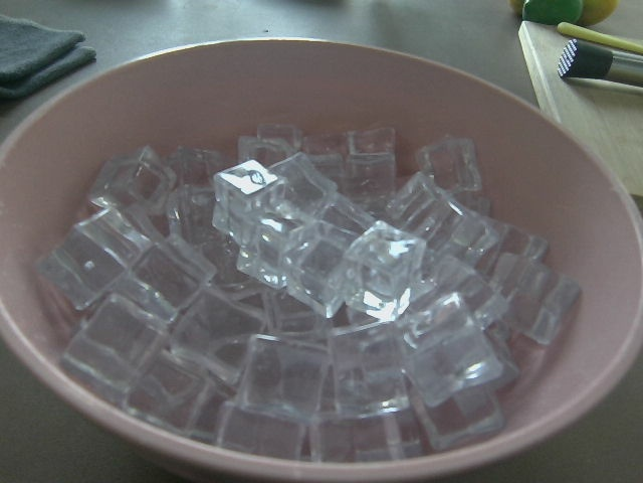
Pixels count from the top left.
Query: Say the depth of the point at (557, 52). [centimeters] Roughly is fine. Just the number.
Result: 47
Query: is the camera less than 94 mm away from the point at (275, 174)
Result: no
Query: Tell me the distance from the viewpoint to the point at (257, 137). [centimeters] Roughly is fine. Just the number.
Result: 24
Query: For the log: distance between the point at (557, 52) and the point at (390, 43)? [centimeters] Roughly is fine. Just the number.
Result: 17
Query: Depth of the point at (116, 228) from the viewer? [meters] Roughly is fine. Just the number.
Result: 0.15
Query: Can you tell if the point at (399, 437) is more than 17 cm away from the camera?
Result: no
